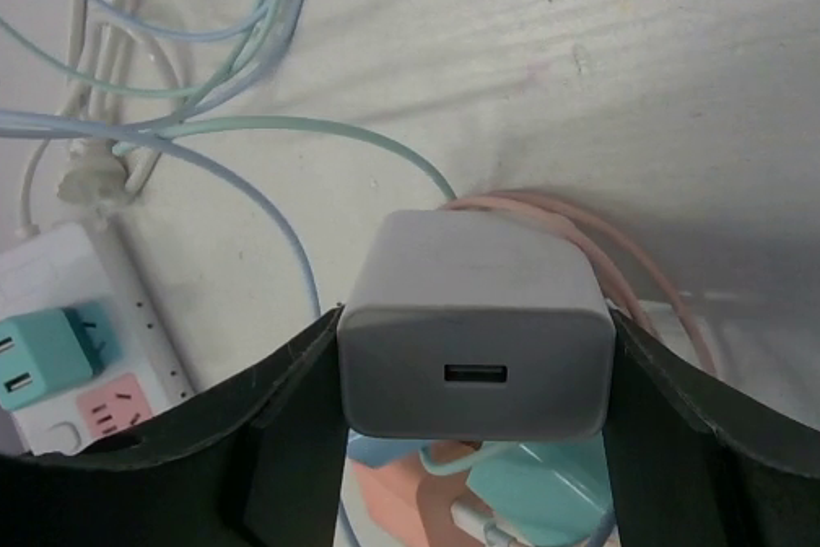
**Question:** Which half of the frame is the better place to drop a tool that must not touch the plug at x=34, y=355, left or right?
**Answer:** Right.

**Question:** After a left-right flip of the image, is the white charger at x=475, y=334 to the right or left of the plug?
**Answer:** Left.

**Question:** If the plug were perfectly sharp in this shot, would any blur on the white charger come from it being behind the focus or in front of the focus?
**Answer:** In front of the focus.

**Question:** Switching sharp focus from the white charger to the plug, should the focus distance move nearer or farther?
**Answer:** Farther.

